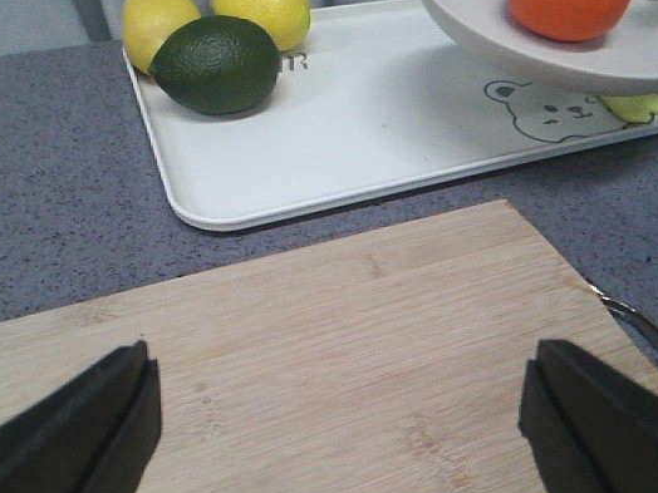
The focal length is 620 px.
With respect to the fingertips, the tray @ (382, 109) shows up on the right side of the frame.
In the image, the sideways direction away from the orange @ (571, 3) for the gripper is left.
